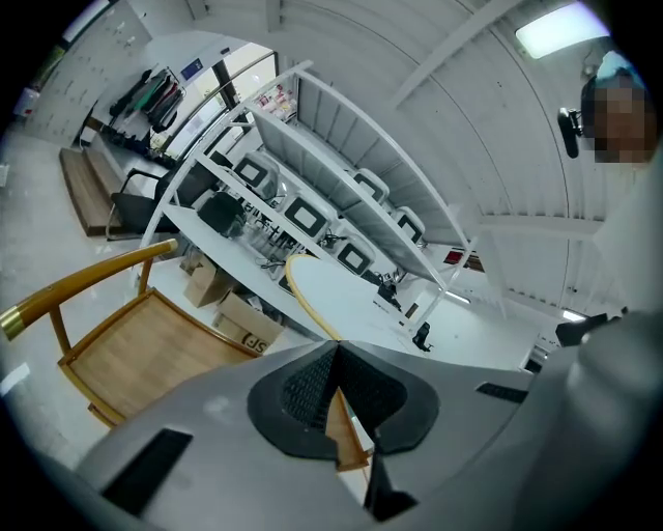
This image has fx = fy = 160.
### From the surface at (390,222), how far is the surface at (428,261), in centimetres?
42.9

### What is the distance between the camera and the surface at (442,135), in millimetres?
1246

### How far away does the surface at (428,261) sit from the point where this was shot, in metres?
1.040

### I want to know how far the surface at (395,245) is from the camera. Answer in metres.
1.225

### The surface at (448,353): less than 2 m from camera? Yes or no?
No

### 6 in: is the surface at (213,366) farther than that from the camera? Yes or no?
Yes

